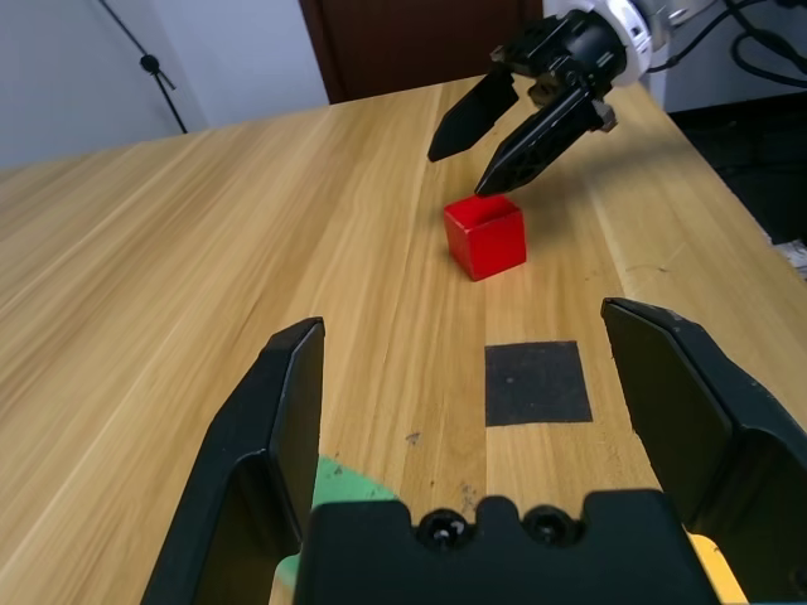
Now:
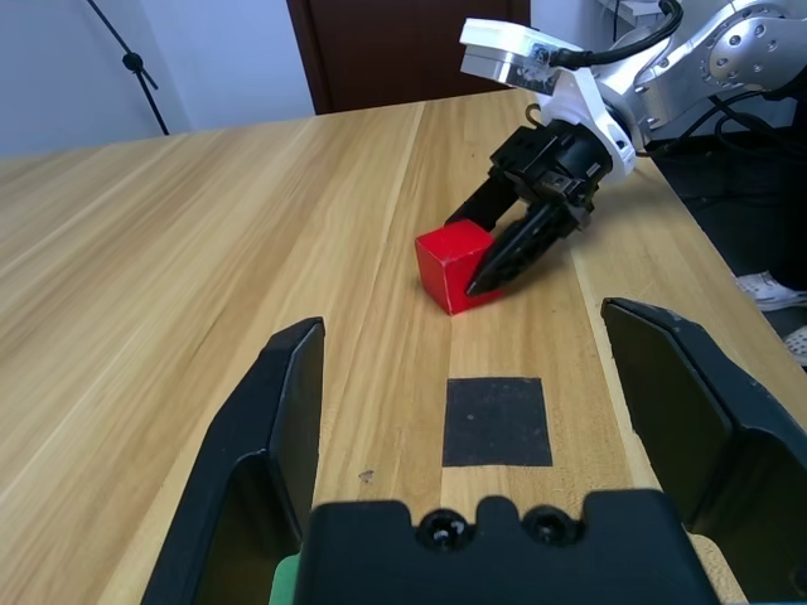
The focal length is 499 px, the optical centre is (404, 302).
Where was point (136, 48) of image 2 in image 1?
[152, 50]
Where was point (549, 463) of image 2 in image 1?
[589, 418]
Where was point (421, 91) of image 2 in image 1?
[435, 75]
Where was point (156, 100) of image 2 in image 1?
[174, 100]
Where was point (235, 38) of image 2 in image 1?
[247, 33]
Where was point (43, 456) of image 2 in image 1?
[107, 433]
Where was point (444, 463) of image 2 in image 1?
[487, 423]
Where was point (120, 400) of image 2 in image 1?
[173, 380]
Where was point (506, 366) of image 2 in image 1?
[541, 331]
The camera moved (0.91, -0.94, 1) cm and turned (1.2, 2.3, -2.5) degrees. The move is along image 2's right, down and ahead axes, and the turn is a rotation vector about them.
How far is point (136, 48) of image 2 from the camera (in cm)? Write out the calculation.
In image 1: (152, 50)
Lens distortion: small
Corrected for the turn = (152, 50) rotated by (-1.2, -2.3, 2.5) degrees = (140, 47)
Disparity in x = 140 - 136 = 4 px, too small to triangulate
Estimated depth ≈ 166.5 cm
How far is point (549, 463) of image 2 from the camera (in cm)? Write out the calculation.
In image 1: (589, 418)
Lens distortion: small
Corrected for the turn = (589, 418) rotated by (-1.2, -2.3, 2.5) degrees = (562, 435)
Disparity in y = 435 - 463 = -28 px
Pixels from centre = 435 - 302 = 133 px
Depth = (focal length * move down - pixels from centre * move ahead) / disparity = (499 * (-0.94) - 133 * 1) / (-28) = (-469.06 - 133) / (-28) = -602.06 / (-28) = 21.5 cm
